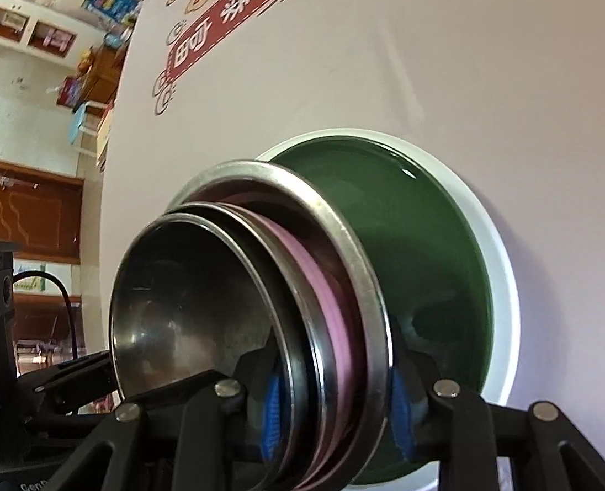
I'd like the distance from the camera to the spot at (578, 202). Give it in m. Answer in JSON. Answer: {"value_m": 0.116}
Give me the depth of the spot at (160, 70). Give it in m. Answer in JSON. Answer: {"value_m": 0.396}
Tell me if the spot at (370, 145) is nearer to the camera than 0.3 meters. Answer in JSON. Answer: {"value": true}
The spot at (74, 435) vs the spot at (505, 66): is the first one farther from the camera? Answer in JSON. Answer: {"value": false}
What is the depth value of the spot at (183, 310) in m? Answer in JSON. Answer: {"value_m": 0.146}
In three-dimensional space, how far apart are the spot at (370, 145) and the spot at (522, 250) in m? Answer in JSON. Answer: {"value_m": 0.086}
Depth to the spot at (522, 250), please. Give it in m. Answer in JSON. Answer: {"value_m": 0.132}
